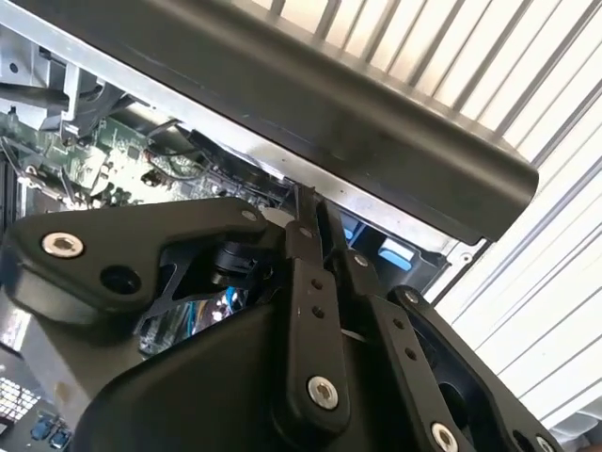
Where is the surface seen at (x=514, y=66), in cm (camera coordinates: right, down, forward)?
(15.6, -11.5, 26.9)

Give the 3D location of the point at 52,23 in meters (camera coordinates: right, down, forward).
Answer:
(-0.103, -0.084, 0.154)

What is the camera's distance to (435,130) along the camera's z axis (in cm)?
14.6

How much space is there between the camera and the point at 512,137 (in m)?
0.292

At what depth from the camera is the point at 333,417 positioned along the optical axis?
0.202 ft

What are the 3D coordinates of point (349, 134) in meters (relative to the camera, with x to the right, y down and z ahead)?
(0.020, -0.036, 0.147)

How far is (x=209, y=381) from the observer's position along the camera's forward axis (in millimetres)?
65

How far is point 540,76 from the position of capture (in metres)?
0.268

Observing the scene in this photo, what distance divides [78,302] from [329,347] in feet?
0.156

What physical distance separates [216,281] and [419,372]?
6.1cm

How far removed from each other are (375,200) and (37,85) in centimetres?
23.5

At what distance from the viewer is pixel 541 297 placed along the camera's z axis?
34.8cm

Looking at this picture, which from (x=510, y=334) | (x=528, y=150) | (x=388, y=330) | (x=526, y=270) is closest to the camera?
(x=388, y=330)

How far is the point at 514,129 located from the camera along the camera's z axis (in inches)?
11.36

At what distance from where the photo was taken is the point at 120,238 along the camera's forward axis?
0.079 meters

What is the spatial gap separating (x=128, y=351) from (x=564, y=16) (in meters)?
0.322

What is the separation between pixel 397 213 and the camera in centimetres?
15.8

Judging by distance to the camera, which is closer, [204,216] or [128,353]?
[128,353]

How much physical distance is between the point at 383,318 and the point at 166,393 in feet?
0.178

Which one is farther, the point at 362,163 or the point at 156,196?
the point at 156,196

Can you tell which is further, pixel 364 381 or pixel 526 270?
pixel 526 270

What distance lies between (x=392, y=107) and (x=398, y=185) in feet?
0.101

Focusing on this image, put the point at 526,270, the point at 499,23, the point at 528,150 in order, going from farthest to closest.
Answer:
the point at 526,270 → the point at 528,150 → the point at 499,23
